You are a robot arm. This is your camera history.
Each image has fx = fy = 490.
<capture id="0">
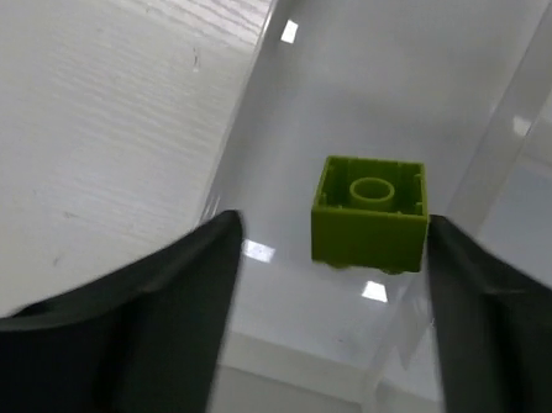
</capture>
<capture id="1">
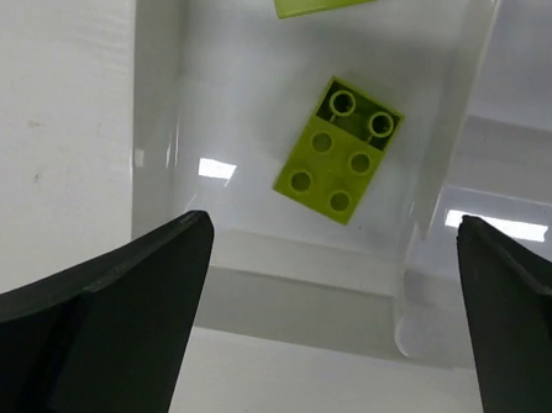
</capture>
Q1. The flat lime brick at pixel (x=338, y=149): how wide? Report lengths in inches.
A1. Roughly 1.2 inches.

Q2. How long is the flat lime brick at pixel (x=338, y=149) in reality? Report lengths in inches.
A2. Roughly 1.9 inches.

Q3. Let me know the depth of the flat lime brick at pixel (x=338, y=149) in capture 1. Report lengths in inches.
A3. Roughly 7.1 inches.

